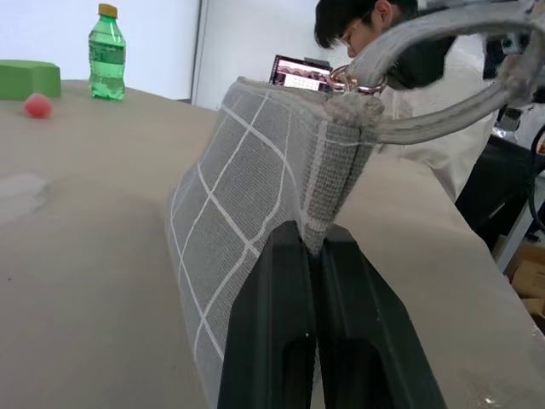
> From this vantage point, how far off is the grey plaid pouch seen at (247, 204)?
13.9 cm
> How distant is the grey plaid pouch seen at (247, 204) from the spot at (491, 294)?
22.0 cm
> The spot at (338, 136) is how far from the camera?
6.8 cm
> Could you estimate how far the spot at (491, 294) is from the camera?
25.0 cm
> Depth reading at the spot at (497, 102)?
9.5 cm
